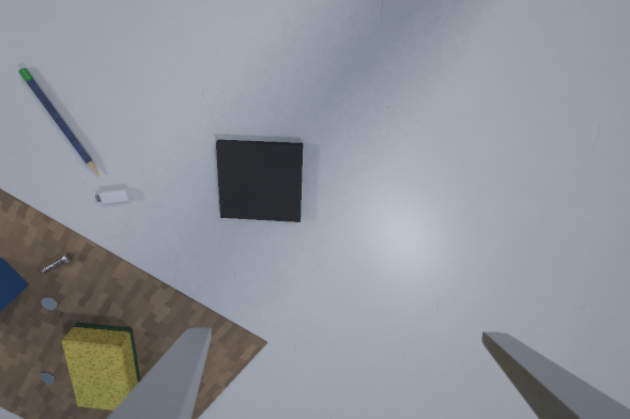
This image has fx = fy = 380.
jaw tip to the bolt at (64, 259) distance: 15.6in
hand move to the tile at (260, 180): left: 1.5in; up: 0.1in; forward: 9.9in
jaw alignment to the sponge at (101, 363): left: 8.9in; down: 8.8in
the pencil at (57, 118) vertical alignment error from the gripper's centerline, hand camera: up: 2.4in
